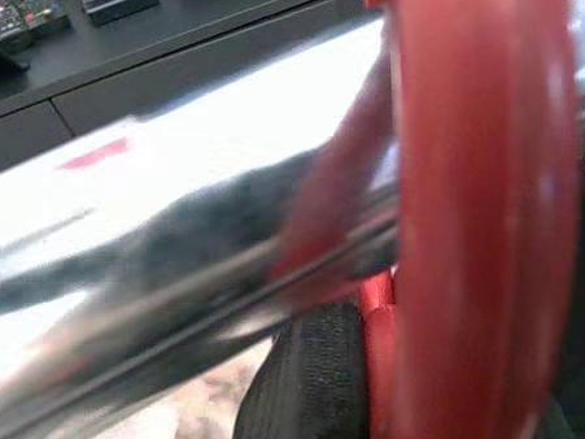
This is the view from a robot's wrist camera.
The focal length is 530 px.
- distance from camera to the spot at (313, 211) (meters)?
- 0.069 meters
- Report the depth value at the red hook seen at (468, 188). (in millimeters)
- 52 millimeters
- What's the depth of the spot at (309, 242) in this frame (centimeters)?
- 6.9 centimeters
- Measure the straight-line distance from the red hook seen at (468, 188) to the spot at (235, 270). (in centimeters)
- 3.2 centimeters
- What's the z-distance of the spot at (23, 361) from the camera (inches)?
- 2.7 inches
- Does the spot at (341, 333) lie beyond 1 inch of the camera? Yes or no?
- Yes
